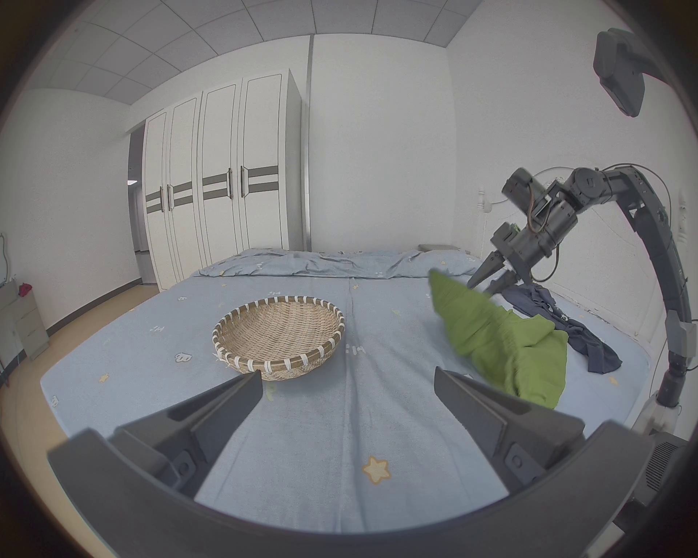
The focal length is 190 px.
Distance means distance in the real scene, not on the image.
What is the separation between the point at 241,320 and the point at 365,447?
38.5cm

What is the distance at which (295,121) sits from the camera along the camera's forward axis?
130.7 cm

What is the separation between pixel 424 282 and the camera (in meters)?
0.83

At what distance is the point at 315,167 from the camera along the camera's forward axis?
166.5 centimetres

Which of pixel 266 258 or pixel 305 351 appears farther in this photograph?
pixel 266 258

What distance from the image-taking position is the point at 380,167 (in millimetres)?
1679

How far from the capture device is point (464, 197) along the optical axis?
5.151ft

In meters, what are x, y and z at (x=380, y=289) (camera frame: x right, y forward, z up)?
(0.127, 0.745, -0.040)

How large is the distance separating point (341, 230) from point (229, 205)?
3.442 ft

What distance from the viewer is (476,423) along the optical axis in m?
0.06

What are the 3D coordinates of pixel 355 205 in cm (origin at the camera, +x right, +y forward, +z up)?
(6.8, 179.5, 73.1)

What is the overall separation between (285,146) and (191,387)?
1503 millimetres

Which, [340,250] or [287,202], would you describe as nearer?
[287,202]

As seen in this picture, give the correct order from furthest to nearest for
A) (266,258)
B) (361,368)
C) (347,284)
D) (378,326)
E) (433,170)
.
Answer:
1. (433,170)
2. (266,258)
3. (347,284)
4. (378,326)
5. (361,368)

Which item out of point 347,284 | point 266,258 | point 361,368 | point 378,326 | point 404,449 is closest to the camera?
point 404,449

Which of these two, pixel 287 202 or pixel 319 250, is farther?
pixel 319 250

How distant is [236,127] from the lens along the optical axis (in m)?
1.06

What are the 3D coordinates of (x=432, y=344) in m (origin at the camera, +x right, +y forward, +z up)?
(0.201, 0.417, -0.155)

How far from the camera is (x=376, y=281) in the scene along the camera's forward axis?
0.83 metres

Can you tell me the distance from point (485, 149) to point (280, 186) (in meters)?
1.65

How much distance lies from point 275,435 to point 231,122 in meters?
1.84

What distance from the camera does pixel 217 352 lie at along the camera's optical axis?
10.58 inches

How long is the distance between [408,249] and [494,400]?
1971 millimetres
